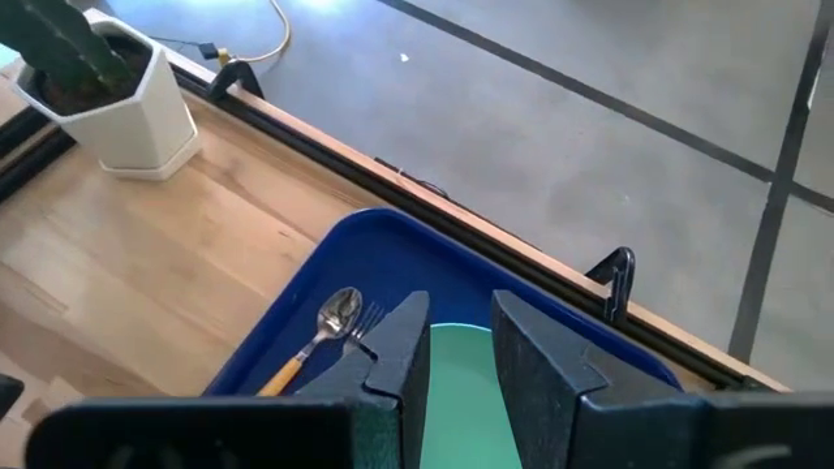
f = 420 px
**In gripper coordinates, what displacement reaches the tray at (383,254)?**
62 mm left; 150 mm down; 385 mm forward

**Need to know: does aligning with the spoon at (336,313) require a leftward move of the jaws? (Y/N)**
Y

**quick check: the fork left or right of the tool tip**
left

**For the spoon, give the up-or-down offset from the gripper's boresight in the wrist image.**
193 mm down

